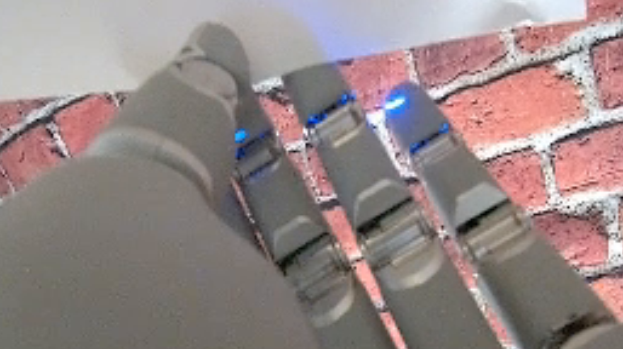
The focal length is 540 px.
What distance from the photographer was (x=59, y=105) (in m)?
0.673

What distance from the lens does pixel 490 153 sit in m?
0.532

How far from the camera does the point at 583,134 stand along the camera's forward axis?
0.497 metres

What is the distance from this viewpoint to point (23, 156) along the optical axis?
2.409 feet

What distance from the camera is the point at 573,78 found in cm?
49.2
